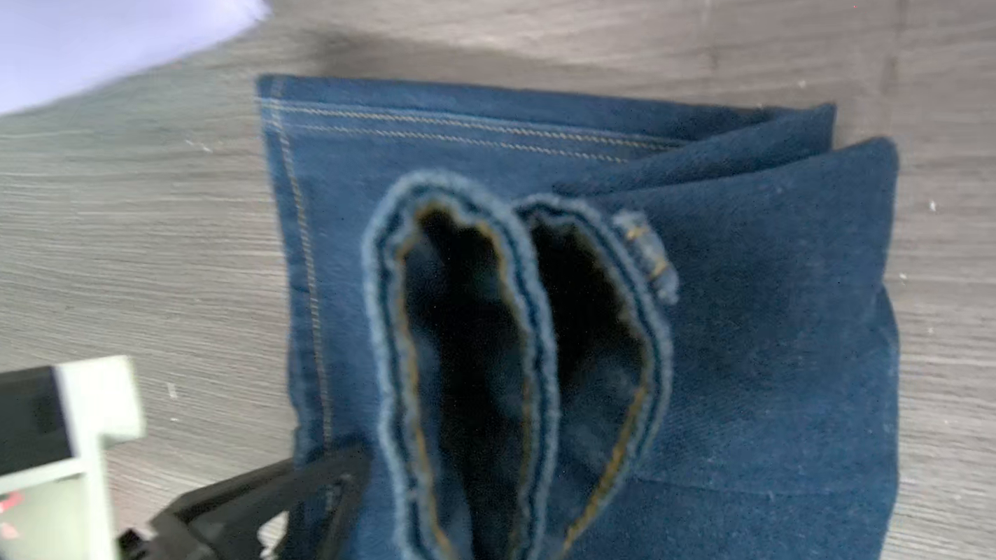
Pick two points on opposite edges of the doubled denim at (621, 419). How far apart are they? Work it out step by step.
True span ≈ 25.5 cm
Edges: (299, 418), (895, 421)
Span in pixels = sqrt((895 - 299)^2 + (421 - 418)^2) = 596 px
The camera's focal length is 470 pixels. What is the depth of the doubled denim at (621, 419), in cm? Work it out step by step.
Depth = focal length * true span / span in pixels = 470 * 25.5 / 596 = 20.1 cm
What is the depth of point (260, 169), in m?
0.259
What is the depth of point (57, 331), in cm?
34.1
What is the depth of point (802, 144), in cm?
16.6
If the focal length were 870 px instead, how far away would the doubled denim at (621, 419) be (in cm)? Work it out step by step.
Depth = focal length * true span / span in pixels = 870 * 25.5 / 596 = 37.2 cm
